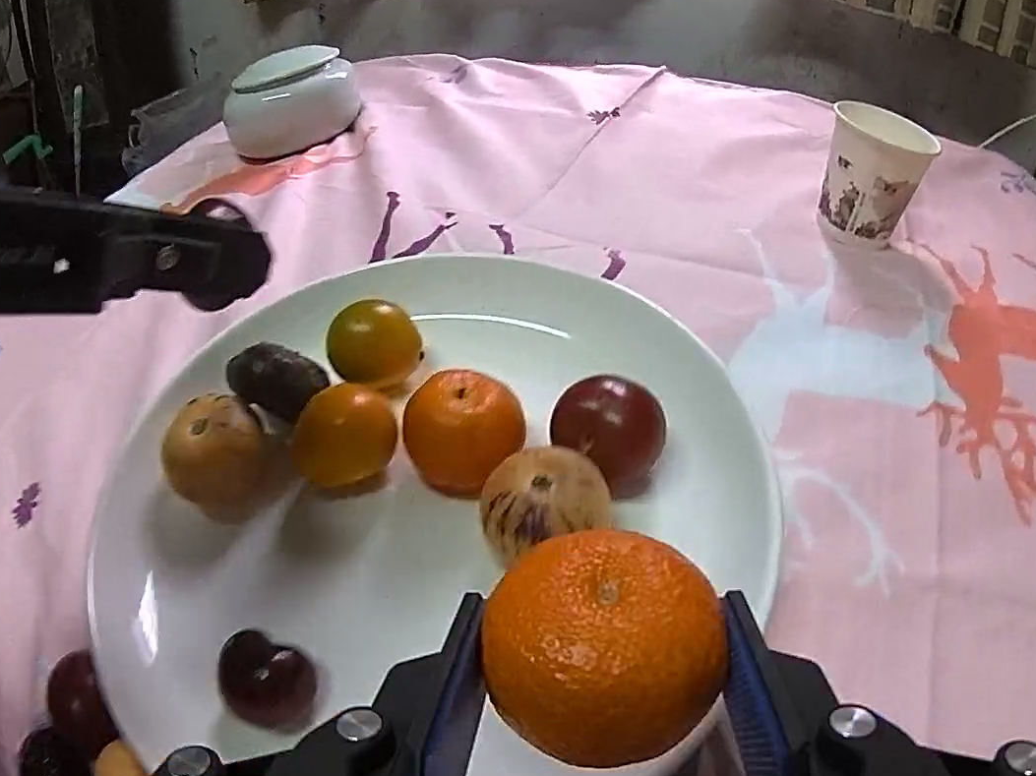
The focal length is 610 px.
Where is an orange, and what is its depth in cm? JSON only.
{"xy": [606, 649], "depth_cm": 9.4}
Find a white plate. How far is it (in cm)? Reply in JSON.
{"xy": [366, 578], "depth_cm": 19.8}
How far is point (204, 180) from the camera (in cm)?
43.3
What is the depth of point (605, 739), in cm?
9.2
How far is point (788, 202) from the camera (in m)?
0.39
